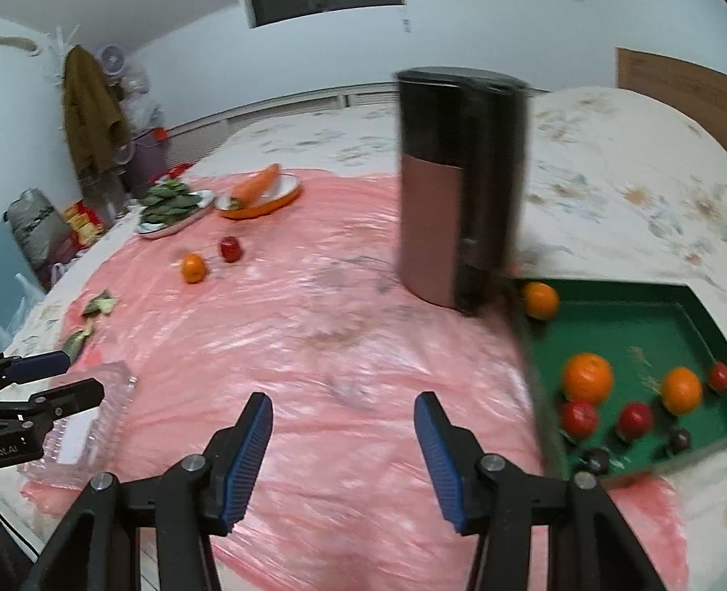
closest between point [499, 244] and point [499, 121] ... Point [499, 121].
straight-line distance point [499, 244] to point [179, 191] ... 59.2 centimetres.
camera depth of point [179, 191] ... 55.5 centimetres.
